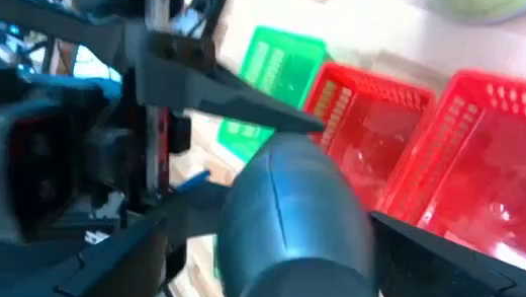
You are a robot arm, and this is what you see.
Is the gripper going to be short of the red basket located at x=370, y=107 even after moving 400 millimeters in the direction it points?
No

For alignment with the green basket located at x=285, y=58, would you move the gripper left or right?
Confirmed: right.

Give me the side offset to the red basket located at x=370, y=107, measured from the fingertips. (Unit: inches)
My estimate is 4.8 inches right.

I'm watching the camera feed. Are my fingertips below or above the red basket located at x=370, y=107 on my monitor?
In the picture, the fingertips are below the red basket located at x=370, y=107.

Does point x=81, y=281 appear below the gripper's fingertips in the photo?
Yes.

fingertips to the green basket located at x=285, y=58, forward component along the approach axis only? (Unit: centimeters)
33.9 centimeters ahead.

